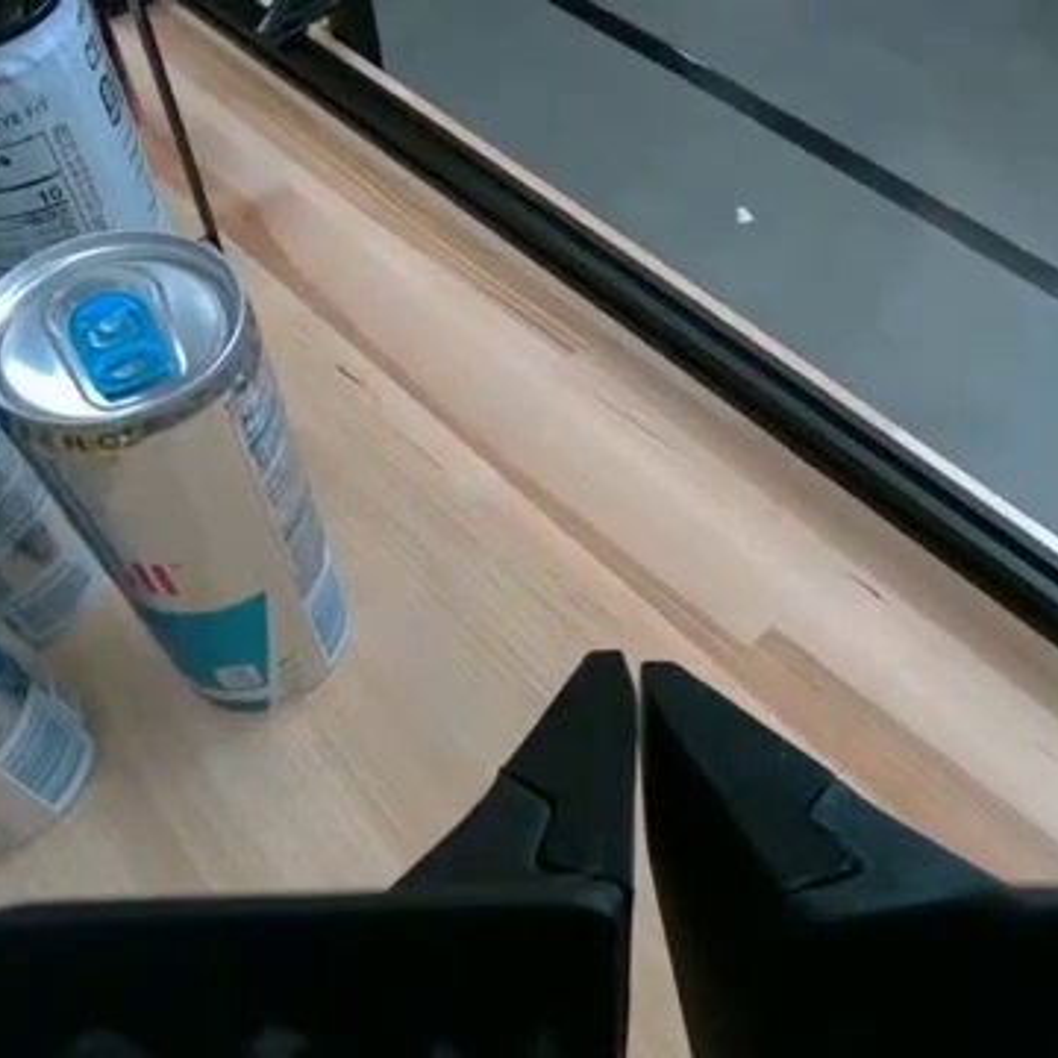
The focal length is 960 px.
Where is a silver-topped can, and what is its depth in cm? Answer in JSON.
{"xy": [113, 339], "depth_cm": 18.2}
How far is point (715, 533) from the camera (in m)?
0.372
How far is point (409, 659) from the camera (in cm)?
29.2
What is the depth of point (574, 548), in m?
0.366
